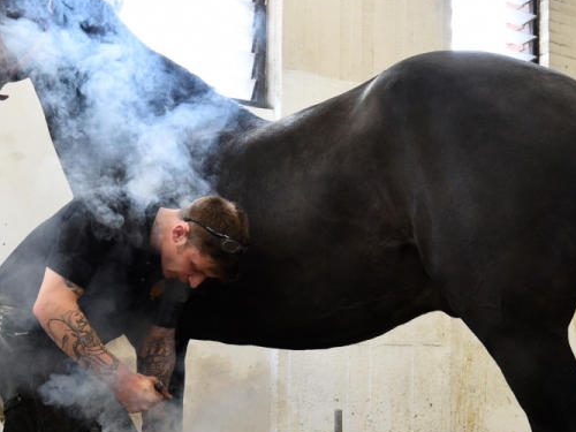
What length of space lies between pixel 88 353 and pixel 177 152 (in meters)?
0.75

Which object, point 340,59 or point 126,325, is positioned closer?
point 126,325

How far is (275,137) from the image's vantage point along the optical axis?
2.35 meters

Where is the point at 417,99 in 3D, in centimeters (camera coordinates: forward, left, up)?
(214, -37, 33)

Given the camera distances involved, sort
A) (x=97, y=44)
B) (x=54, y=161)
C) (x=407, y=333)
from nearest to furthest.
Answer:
(x=97, y=44) → (x=54, y=161) → (x=407, y=333)

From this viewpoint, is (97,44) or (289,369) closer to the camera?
(97,44)

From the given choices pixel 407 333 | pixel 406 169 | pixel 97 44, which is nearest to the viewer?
pixel 406 169

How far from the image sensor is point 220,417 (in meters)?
4.36

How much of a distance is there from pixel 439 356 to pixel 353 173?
3304 mm

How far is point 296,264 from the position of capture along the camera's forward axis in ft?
7.22

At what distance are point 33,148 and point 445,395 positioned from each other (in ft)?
10.2

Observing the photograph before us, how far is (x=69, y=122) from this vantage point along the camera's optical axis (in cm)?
247

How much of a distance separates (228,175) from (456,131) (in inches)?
28.0

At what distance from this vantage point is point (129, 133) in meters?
2.44

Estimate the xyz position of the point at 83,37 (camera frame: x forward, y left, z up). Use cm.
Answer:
(250, 64, 56)

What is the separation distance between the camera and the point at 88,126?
96.9 inches

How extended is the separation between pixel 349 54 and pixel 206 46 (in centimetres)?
97

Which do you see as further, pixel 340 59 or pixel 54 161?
pixel 340 59

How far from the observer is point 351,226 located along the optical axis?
2.15 m

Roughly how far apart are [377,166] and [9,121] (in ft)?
8.76

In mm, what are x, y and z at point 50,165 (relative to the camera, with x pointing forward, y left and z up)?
(4227, 1284, 265)

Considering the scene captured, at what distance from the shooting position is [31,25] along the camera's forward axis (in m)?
2.48

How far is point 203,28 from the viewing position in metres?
4.83
